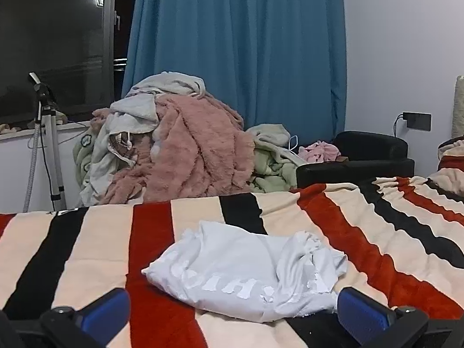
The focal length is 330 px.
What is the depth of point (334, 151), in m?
1.77
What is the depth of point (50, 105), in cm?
129.0
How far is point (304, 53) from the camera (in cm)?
186.1
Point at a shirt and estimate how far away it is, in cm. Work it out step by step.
Pixel: (247, 279)
Endpoints: (151, 262), (335, 283)
Size in the image = sqrt((335 - 151)**2 + (283 - 262)**2) = 185 px
Actual size ~ 26.4 cm
Distance = focal length * actual size / size in the image = 330 * 26.4 / 185 = 47.1 cm
